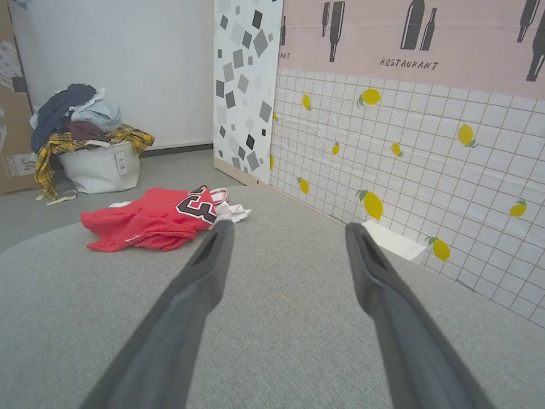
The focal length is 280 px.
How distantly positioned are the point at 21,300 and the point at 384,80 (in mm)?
974

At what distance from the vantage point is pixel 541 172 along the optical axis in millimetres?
626

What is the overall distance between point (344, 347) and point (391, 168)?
754 millimetres

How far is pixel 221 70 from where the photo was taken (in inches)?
57.68

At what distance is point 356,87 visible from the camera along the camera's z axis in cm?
93.1

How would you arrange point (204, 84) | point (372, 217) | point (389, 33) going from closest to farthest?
point (389, 33) < point (372, 217) < point (204, 84)

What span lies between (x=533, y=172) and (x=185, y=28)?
1.868m

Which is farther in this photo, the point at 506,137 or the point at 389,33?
the point at 389,33

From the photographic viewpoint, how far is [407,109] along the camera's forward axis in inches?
32.49

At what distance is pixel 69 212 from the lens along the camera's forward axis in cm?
123.0

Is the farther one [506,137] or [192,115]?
[192,115]

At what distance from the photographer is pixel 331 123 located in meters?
1.042

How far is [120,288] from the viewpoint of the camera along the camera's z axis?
0.343 m

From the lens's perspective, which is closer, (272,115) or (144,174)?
(272,115)

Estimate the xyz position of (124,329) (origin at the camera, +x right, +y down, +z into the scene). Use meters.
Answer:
(-0.154, 0.131, 0.292)

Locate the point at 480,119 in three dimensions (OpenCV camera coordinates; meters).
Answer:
(0.538, -0.221, 0.696)

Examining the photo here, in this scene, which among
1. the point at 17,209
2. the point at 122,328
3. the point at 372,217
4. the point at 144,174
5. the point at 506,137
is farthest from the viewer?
the point at 144,174

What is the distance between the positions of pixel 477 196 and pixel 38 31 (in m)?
1.977

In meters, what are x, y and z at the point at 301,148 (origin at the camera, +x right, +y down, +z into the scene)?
(0.125, -0.236, 1.184)

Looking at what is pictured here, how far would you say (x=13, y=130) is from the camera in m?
1.223

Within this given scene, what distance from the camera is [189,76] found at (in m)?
1.840

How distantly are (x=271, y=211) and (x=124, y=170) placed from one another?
3.682ft

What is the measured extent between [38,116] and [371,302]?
1.562 meters
